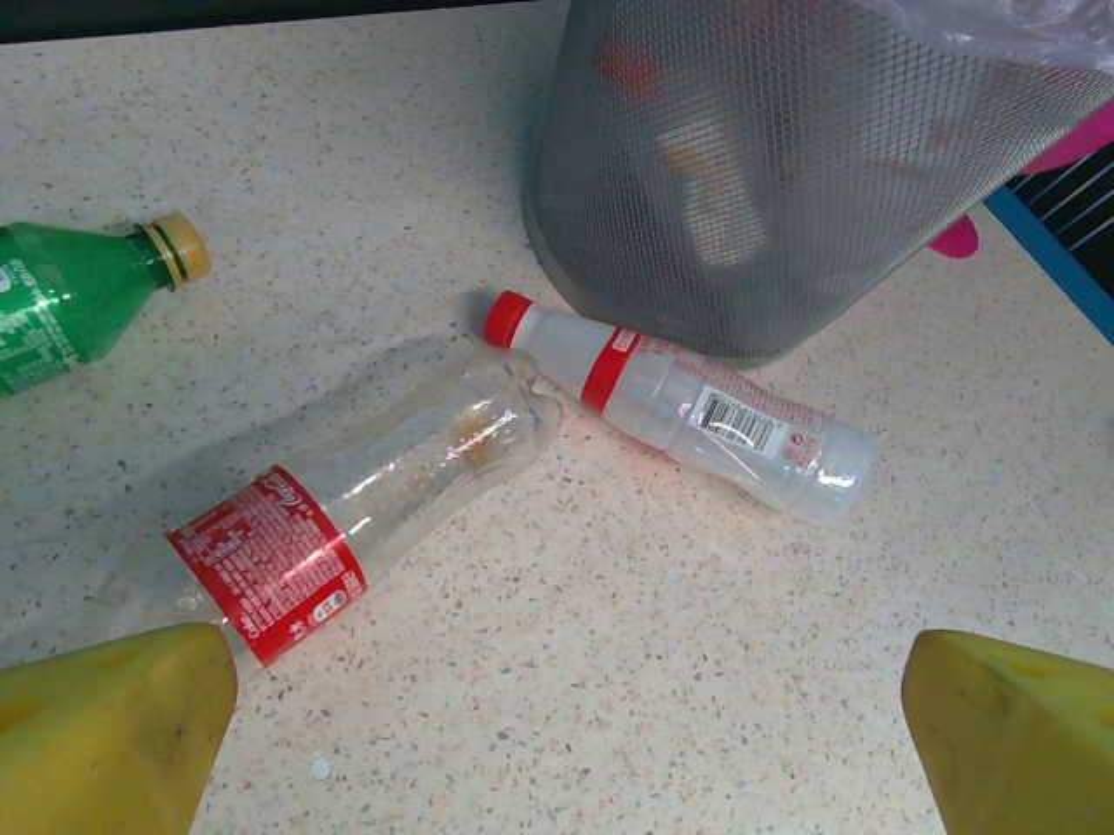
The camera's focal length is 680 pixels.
Operator: From the camera's view, which of the two is not the rightmost: the yellow cap @ [171, 233] or the bottle @ [798, 460]?
Robot: The yellow cap
Operator: If y increases upward from the bottom of the image, is the y of the bottle @ [798, 460] minus the y of the red cap @ [512, 305] positive or negative?
Robot: Negative
Operator: To crop this photo so the red cap @ [512, 305] is cut out but the yellow cap @ [171, 233] stays in, which side should be trimmed: right or left?
Robot: Right
Operator: Would placing the bottle @ [798, 460] require less free space than placing the yellow cap @ [171, 233]?
Robot: No
Operator: To hold on to the bottle @ [798, 460] for as long as possible while panning, which way should the camera go, left or right?
Robot: Right
Operator: If the photo were read like a map with north at the top, which of the bottle @ [798, 460] or the yellow cap @ [171, 233] would be further south?
Robot: The bottle
